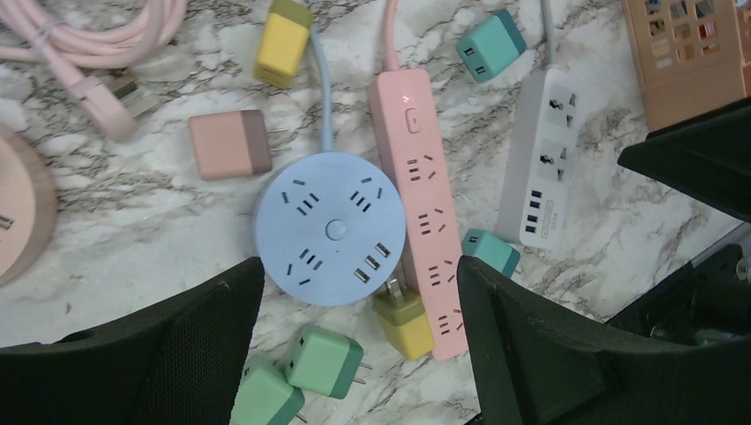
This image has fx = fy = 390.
Q1. Robot, is the yellow plug at (280, 27) under 3 inches from your finger tips? True or false?
A1. false

